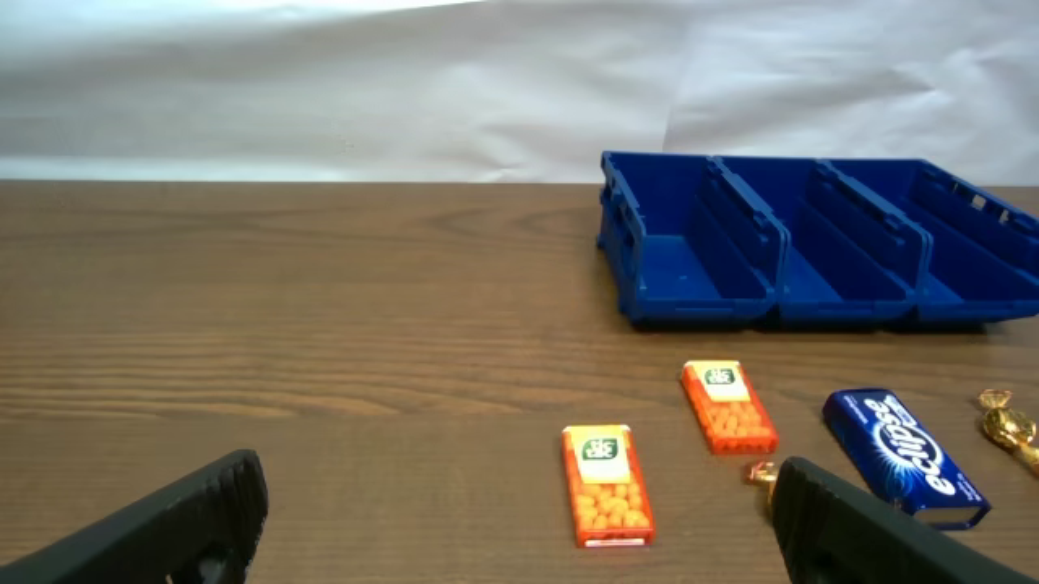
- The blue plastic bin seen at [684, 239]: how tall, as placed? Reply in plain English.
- It stands 81 mm high.
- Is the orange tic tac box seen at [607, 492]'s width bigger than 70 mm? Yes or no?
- No.
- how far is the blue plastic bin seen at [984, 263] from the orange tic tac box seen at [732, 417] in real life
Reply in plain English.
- 272 mm or so.
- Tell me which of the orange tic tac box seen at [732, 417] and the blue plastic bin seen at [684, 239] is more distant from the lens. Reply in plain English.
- The blue plastic bin lies farther out.
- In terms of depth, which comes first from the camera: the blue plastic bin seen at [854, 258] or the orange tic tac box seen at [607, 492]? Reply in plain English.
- The closer one is the orange tic tac box.
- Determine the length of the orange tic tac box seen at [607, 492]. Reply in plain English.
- It's 63 mm long.
